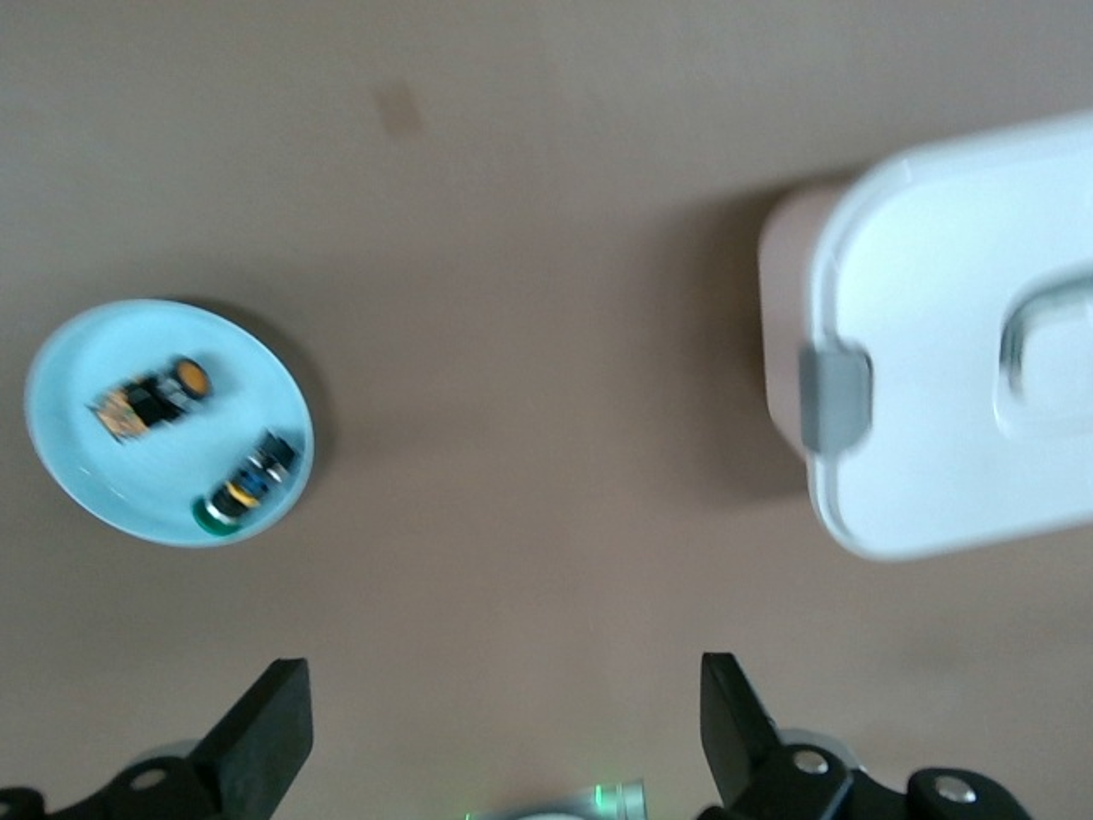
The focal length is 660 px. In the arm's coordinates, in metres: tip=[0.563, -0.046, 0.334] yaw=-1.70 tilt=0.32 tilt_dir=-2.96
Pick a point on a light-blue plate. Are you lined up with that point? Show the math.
Light-blue plate: at (142, 482)
Going straight down, the gripper lands at: (488, 325)
Gap right in the image ~ -0.264 m
Gap up in the image ~ -0.107 m
Image right, in the arm's axes = (cos(yaw), sin(yaw)) = (cos(-1.70), sin(-1.70)) = (-0.129, -0.992)
Image up, in the arm's axes = (-sin(yaw), cos(yaw)) = (0.992, -0.129)
Move = gap right * image right + gap up * image up = -0.264 * (-0.129, -0.992) + (-0.107) * (0.992, -0.129) = (-0.072, 0.276) m
Goal = tip + move = (0.563, -0.046) + (-0.072, 0.276) = (0.491, 0.230) m
Distance to move = sqrt((-0.072)**2 + 0.276**2) = 0.285 m
Lined up (within 0.02 m)? 0.285 >= 0.02, so no
